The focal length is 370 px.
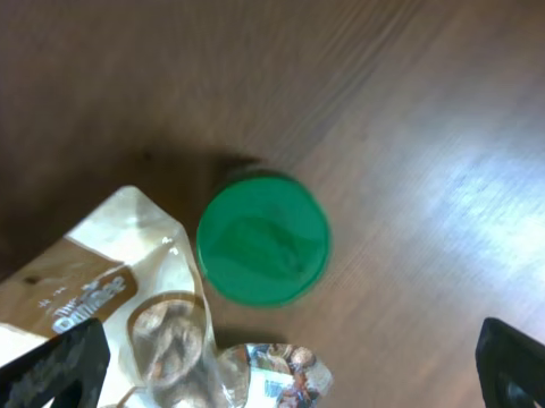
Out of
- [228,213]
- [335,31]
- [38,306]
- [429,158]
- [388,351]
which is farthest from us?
[388,351]

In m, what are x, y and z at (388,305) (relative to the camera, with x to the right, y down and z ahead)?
(0.092, 0.080, 0.285)

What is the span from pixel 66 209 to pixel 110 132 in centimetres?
6.0

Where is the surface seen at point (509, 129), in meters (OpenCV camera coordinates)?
(0.177, -0.056, 0.264)

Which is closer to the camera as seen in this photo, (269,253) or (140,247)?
(269,253)

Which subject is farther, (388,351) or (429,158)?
(388,351)

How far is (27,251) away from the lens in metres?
0.257

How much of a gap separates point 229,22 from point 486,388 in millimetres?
235

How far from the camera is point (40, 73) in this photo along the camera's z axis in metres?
0.236

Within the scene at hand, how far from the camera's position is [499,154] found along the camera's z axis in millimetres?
267

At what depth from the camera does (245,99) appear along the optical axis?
9.73 inches

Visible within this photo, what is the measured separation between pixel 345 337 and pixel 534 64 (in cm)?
24.9

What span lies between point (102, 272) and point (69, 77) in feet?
0.406

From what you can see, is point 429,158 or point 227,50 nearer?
point 227,50

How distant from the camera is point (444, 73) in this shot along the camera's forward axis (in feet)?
0.828

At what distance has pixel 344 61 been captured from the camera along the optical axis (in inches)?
9.71

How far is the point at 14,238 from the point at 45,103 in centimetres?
9.2

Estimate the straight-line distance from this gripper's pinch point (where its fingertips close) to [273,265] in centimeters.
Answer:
8.9

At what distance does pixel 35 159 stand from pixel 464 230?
0.308m

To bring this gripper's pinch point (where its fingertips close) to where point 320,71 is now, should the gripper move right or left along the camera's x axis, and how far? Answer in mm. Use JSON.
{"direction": "right", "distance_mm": 27}

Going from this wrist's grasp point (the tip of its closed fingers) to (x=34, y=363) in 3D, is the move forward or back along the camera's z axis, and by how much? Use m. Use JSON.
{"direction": "back", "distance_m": 0.023}

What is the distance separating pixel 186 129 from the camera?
248 millimetres

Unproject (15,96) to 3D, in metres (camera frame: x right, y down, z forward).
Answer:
(-0.160, -0.067, 0.238)

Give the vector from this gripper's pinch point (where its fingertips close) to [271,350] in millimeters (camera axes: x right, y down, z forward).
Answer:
(-6, 70, 167)

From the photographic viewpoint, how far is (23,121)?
0.241 meters

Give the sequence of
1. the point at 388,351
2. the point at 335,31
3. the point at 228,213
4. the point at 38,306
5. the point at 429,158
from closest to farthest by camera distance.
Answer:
1. the point at 228,213
2. the point at 38,306
3. the point at 335,31
4. the point at 429,158
5. the point at 388,351

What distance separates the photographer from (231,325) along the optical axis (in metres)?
0.278
